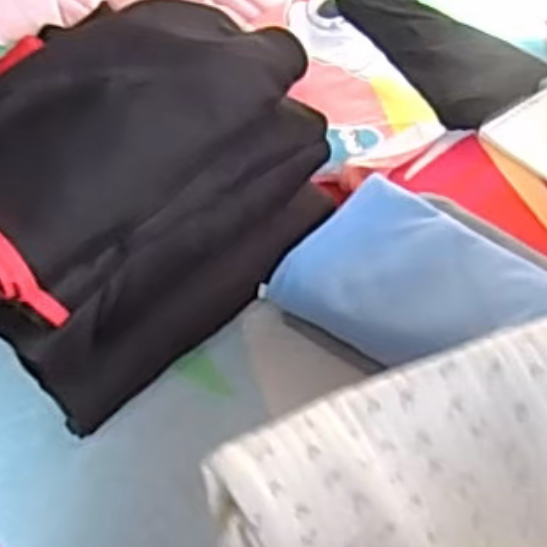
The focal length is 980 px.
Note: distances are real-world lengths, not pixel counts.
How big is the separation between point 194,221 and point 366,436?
10.69 inches

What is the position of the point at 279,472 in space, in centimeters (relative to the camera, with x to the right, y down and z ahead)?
(0.5, 9.8, 51.8)

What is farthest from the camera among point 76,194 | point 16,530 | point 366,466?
point 16,530

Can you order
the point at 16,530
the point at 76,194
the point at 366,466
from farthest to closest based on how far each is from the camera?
the point at 16,530, the point at 76,194, the point at 366,466

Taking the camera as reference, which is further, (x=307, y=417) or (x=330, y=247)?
(x=330, y=247)

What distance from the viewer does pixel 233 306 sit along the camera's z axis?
84.1 centimetres

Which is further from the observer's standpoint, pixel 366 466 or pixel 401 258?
pixel 401 258

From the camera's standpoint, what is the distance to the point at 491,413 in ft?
1.774

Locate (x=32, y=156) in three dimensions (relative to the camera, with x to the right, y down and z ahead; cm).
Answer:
(-16.2, -8.1, 69.1)

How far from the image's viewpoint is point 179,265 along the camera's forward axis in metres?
0.769

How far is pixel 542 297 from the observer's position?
756 mm

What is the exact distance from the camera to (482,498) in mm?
529

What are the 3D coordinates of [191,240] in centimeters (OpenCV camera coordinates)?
(-6.1, -2.6, 76.4)

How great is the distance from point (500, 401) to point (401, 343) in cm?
23.4

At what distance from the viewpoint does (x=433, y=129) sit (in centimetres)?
97.4

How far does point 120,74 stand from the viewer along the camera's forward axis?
0.748 metres

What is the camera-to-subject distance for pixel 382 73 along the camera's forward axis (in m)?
1.014

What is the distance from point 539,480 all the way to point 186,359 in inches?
14.64

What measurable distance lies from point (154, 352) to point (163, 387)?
0.029 m

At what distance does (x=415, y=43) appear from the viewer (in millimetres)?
1046

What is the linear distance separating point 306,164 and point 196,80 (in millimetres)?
131

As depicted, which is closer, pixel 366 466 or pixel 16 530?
pixel 366 466

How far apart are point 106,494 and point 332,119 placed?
41.4cm
